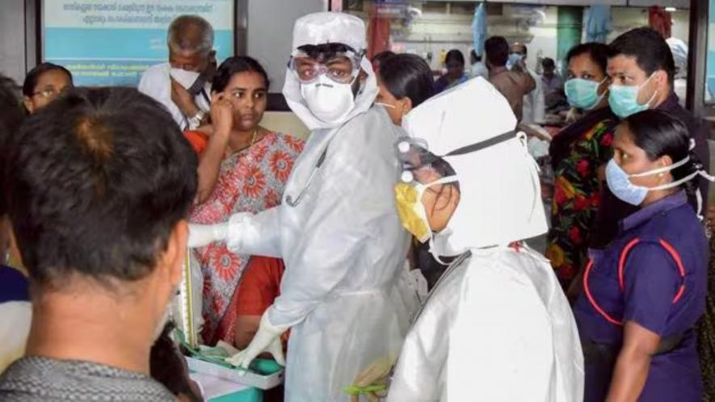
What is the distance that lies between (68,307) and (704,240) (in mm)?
1849

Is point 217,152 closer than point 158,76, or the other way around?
point 217,152

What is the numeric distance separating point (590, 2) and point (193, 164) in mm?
7388

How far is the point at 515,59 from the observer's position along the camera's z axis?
27.5 ft

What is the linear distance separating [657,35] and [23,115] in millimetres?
2372

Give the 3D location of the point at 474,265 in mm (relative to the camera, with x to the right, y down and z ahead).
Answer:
(233, 129, 1884)

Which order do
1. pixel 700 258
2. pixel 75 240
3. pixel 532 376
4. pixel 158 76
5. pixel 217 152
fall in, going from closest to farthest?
1. pixel 75 240
2. pixel 532 376
3. pixel 700 258
4. pixel 217 152
5. pixel 158 76

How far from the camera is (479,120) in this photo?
1955mm

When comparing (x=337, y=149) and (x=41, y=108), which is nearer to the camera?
(x=41, y=108)

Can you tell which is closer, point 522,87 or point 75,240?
point 75,240

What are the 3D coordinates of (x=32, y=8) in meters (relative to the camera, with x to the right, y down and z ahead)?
(-1.71, -1.02, 4.99)

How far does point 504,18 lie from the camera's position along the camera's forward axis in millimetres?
8492

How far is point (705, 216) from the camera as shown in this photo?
340cm

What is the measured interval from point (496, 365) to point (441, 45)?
7029 mm

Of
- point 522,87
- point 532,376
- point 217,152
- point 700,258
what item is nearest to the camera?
point 532,376

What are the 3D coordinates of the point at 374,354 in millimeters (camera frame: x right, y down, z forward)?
(47, 425, 2611)

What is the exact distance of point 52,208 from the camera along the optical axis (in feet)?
3.31

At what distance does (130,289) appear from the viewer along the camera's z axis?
3.45ft

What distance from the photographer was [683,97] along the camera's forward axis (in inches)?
224

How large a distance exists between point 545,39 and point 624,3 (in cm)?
88

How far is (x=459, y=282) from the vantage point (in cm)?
186

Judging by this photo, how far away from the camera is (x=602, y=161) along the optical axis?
3262 millimetres

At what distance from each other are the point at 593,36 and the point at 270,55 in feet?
13.2
